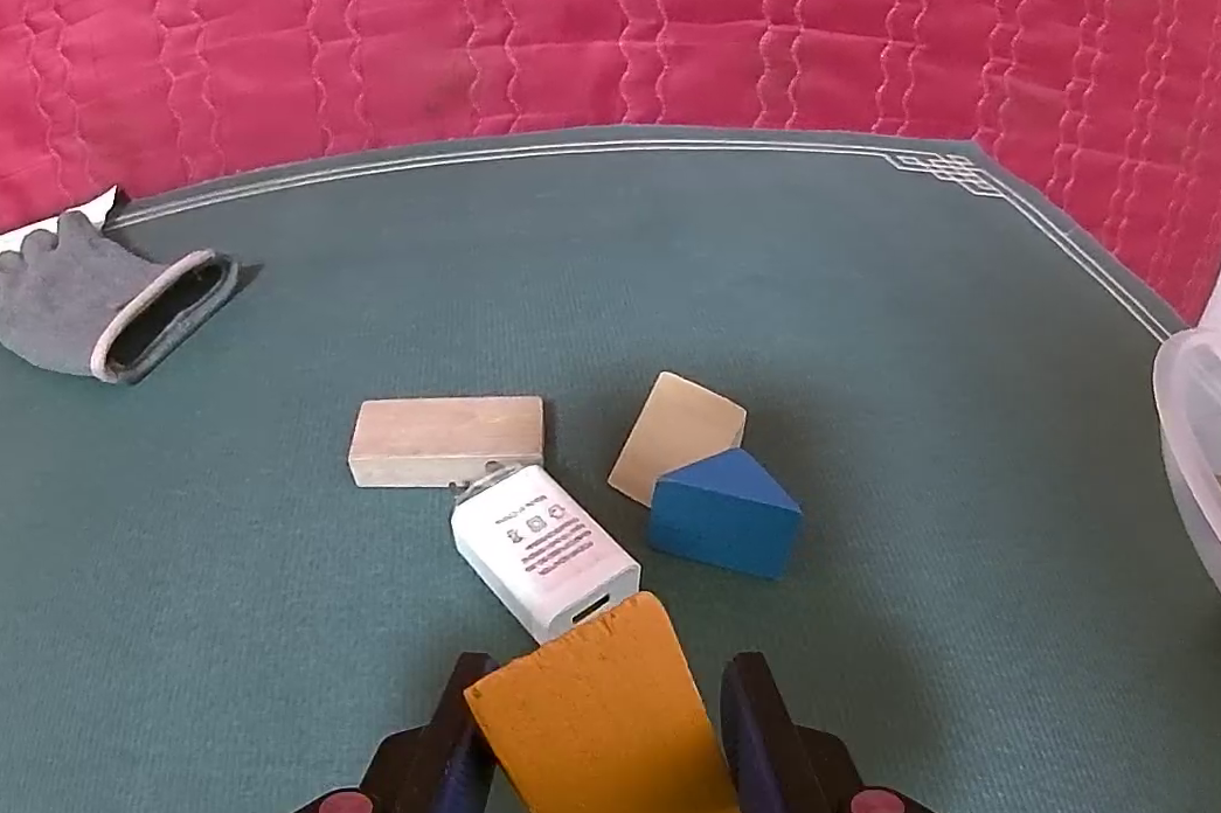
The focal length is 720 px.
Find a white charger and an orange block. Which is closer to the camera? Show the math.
White charger: at (545, 551), depth ≈ 17.6 cm
Orange block: at (615, 773), depth ≈ 9.6 cm
Compare the depths: 9.6 < 17.6
Closer to the camera: orange block
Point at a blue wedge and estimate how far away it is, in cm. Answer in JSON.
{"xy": [726, 522], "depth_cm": 18.7}
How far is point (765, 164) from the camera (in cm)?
41.1
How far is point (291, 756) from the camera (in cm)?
15.6
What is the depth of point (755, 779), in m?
0.091
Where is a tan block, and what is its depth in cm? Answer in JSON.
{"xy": [679, 429], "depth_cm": 20.8}
